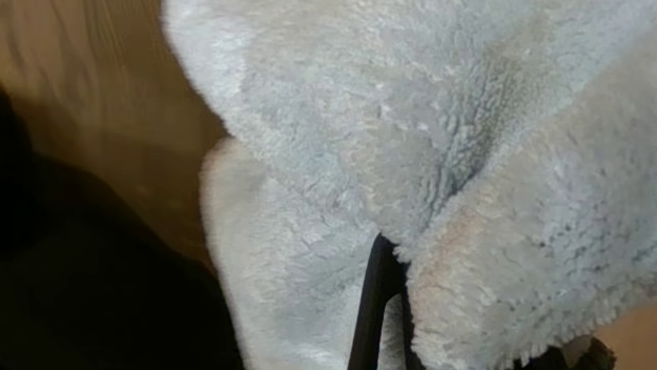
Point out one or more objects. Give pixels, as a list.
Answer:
- cloth (606, 91)

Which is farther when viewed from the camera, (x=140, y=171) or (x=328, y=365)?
(x=140, y=171)

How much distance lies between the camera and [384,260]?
10.8 cm

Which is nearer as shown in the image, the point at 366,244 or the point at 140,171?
the point at 366,244

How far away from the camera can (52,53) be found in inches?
18.93

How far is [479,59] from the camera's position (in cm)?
10.0

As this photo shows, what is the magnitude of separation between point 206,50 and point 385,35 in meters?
0.042

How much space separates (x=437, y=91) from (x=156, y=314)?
0.375m

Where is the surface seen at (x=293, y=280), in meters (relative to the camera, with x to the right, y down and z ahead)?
(-0.006, 0.018, 0.128)

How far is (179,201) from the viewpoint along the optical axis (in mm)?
527

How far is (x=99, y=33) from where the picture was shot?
0.465 m

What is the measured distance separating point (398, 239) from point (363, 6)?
36 millimetres

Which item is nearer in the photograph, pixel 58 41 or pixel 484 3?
pixel 484 3

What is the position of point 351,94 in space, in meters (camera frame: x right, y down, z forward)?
(0.004, -0.014, 0.105)

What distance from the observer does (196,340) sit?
0.453 metres

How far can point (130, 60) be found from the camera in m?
0.470

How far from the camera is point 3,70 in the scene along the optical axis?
497mm

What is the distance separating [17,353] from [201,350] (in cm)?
13.5
